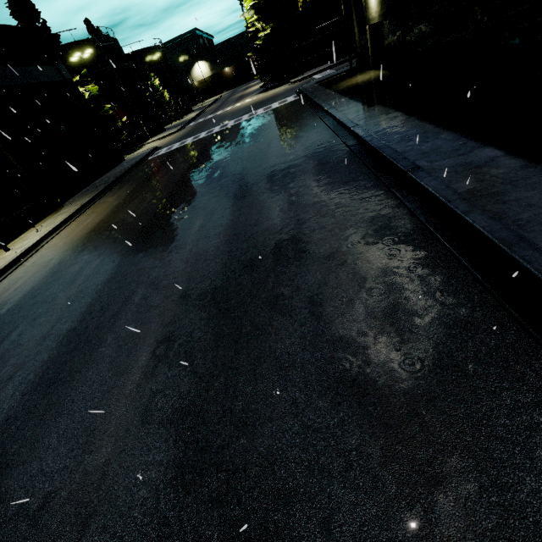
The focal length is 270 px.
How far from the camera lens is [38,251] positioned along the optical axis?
1287cm

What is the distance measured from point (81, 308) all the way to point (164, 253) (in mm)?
2459

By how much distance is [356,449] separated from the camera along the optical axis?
2.68 meters

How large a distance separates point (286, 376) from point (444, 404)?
1.74 meters

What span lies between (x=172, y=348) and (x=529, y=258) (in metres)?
5.26

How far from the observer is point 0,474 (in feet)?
12.8

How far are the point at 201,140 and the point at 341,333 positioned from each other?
909 inches

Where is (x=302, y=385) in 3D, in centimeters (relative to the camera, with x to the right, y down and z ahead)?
(39, 143, 337)

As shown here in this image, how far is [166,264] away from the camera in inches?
283

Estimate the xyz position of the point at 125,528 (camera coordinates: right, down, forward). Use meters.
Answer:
(-1.52, 2.70, 2.83)

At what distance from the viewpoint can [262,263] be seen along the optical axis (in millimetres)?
5699

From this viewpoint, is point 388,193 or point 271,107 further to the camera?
point 271,107

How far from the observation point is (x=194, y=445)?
3.26 meters

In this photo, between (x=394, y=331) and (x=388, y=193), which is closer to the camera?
(x=394, y=331)

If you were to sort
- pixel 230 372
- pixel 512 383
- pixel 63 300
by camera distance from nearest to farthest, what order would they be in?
pixel 512 383
pixel 230 372
pixel 63 300

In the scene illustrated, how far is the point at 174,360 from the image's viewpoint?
4.45m

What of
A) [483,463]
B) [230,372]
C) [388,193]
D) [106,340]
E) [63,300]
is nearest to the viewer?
[483,463]

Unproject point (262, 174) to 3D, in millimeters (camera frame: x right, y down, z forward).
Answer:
(-335, -3622, 10211)

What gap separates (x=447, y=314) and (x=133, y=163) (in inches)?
1076

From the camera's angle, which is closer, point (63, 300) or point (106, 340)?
point (106, 340)

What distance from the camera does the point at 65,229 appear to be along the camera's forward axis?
47.0ft

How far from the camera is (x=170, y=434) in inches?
137

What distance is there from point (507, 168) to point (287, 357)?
17.1 feet
